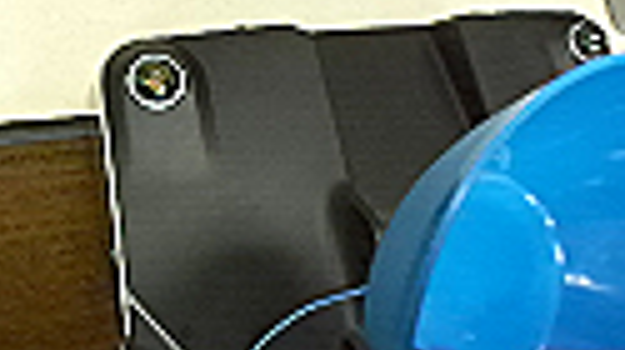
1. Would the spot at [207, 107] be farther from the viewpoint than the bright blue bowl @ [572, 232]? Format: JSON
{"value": true}
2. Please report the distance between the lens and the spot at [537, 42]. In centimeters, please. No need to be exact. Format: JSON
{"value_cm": 58}
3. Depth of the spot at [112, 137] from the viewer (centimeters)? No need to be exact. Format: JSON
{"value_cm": 41}
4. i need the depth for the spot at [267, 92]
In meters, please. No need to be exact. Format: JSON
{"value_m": 0.46}
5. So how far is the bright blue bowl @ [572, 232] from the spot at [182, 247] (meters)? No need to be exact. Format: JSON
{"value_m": 0.31}
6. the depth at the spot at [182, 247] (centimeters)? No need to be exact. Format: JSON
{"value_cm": 41}
